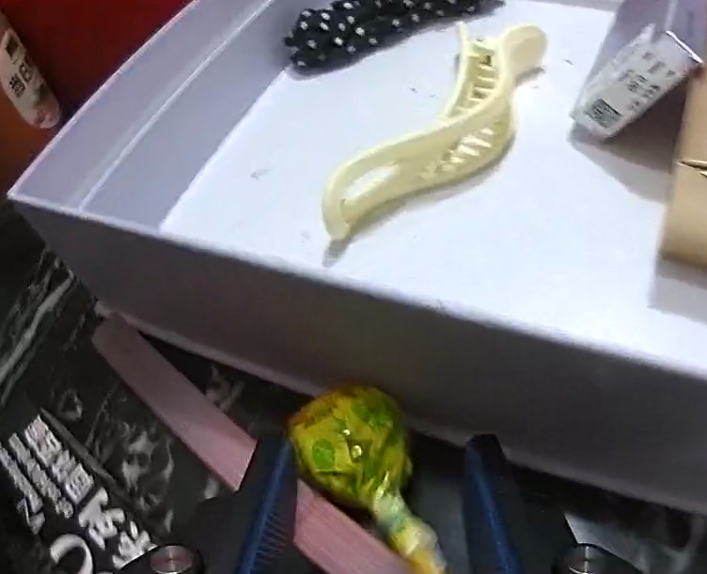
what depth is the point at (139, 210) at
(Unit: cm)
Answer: ~18.8 centimeters
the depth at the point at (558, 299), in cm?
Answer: ~14.6 centimeters
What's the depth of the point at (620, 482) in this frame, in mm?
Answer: ~112 millimeters
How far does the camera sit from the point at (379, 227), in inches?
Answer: ~6.8 inches
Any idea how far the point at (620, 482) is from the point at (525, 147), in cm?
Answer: ~11.2 centimeters
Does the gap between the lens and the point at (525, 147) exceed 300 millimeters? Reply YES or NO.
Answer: NO
